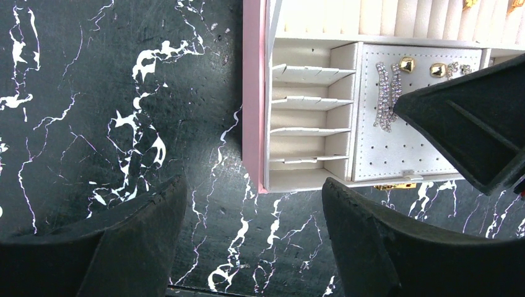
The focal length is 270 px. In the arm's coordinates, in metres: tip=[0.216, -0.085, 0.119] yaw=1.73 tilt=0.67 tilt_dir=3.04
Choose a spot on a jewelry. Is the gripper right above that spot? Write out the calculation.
Jewelry: at (381, 116)
Spot straight below the gripper: (231, 143)
Gap right in the image ≈ 0.098 m
Gap up in the image ≈ 0.033 m
Image right, in the arm's axes = (cos(yaw), sin(yaw)) = (cos(1.73), sin(1.73)) = (-0.159, 0.987)
Image up, in the arm's axes = (-sin(yaw), cos(yaw)) = (-0.987, -0.159)
Move = gap right · image right + gap up · image up = 0.098 · (-0.159, 0.987) + 0.033 · (-0.987, -0.159) = (-0.048, 0.091) m
Goal = tip + move = (0.216, -0.085) + (-0.048, 0.091) = (0.168, 0.006) m
Length of the move = √((-0.048)² + 0.091²) = 0.103 m
Lined up (within 0.02 m)? 0.103 ≥ 0.02, so no
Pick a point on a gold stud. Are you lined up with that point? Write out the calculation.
Gold stud: at (407, 63)
Spot straight below the gripper: (231, 143)
Gap right in the image ≈ 0.116 m
Gap up in the image ≈ 0.069 m
Image right, in the arm's axes = (cos(yaw), sin(yaw)) = (cos(1.73), sin(1.73)) = (-0.159, 0.987)
Image up, in the arm's axes = (-sin(yaw), cos(yaw)) = (-0.987, -0.159)
Move = gap right · image right + gap up · image up = 0.116 · (-0.159, 0.987) + 0.069 · (-0.987, -0.159) = (-0.087, 0.104) m
Goal = tip + move = (0.216, -0.085) + (-0.087, 0.104) = (0.129, 0.019) m
Length of the move = √((-0.087)² + 0.104²) = 0.136 m
Lined up (within 0.02 m)? 0.136 ≥ 0.02, so no
